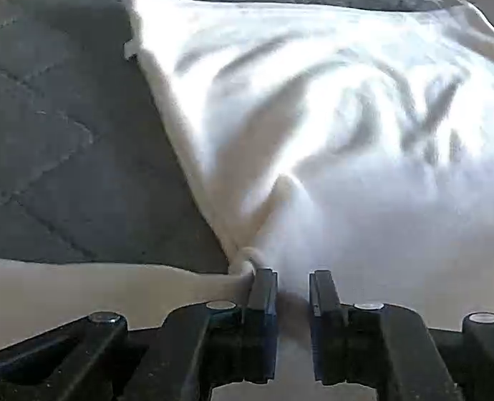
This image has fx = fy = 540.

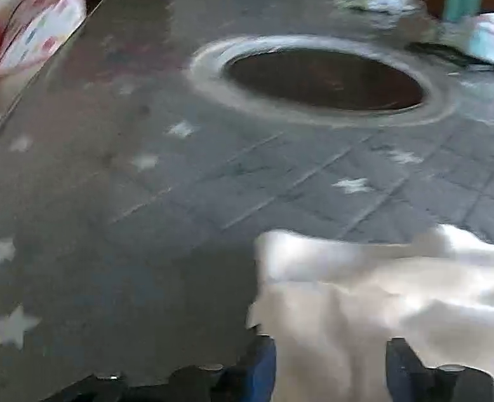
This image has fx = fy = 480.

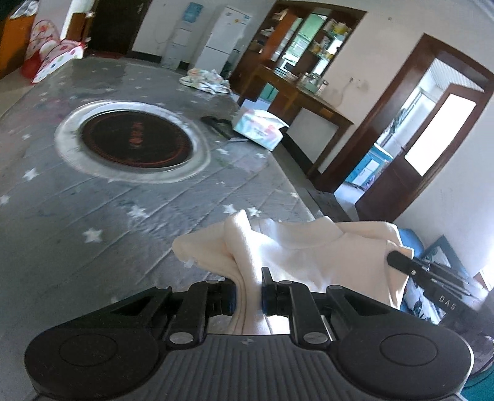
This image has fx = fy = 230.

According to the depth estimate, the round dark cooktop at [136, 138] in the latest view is 37.1 centimetres from the camera.
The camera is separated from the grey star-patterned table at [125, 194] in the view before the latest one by 30.4 centimetres.
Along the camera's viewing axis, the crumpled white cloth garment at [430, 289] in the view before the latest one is 20.0 centimetres out.
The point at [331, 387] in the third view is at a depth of 4.1 centimetres.
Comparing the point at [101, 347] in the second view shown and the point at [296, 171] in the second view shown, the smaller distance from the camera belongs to the point at [101, 347] in the second view shown.
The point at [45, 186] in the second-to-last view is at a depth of 31.1 centimetres.
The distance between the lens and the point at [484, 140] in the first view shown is 27.2 centimetres.
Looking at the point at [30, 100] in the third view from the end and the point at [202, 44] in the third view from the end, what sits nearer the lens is the point at [30, 100] in the third view from the end.
